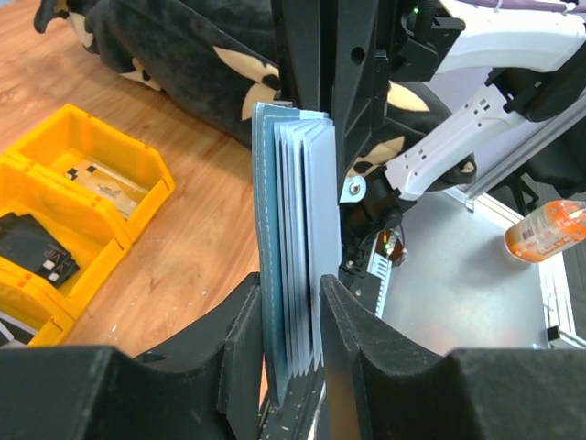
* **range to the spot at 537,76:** 45.0 centimetres
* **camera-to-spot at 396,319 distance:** 67.2 centimetres
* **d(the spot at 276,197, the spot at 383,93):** 16.1 centimetres
